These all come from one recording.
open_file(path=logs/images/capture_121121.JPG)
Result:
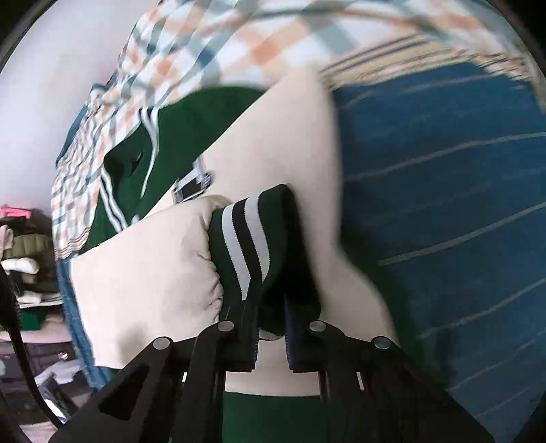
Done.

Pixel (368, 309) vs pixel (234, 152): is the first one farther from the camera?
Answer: no
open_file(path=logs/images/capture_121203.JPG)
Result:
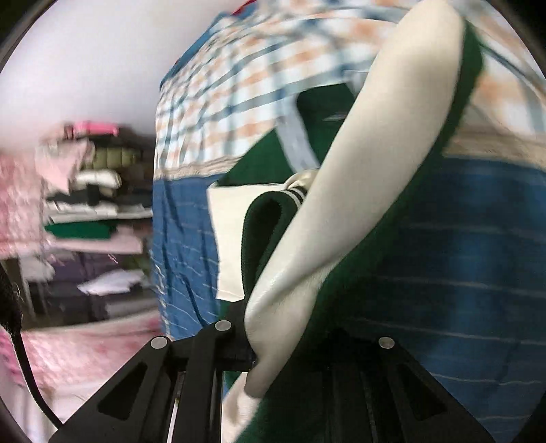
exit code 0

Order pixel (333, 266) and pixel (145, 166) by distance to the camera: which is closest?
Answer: pixel (333, 266)
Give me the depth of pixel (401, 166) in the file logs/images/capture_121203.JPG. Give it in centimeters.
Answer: 6.5
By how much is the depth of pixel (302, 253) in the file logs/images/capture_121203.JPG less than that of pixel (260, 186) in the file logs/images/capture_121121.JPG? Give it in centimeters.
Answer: 7.0
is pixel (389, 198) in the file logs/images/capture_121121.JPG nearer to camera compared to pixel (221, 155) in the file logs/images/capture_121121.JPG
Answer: yes
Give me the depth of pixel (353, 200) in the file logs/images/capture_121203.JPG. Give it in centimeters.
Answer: 7.1
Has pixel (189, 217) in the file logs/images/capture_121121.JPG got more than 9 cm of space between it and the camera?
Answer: yes
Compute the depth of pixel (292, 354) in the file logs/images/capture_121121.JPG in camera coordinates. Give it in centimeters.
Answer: 6.8
